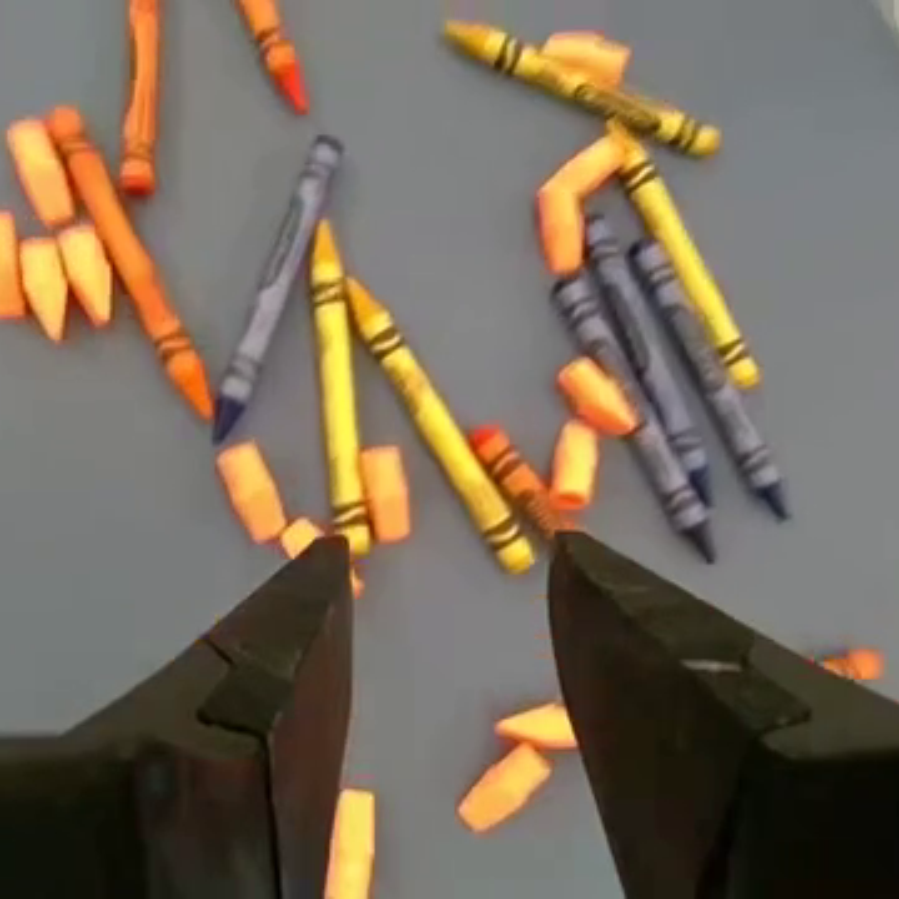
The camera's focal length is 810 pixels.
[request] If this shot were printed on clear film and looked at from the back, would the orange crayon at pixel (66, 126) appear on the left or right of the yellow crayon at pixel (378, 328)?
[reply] Right
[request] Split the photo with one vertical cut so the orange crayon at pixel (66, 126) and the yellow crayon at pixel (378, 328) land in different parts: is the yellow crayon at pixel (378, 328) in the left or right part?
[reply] Right
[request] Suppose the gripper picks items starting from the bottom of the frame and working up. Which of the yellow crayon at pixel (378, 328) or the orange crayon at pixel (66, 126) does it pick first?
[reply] The yellow crayon
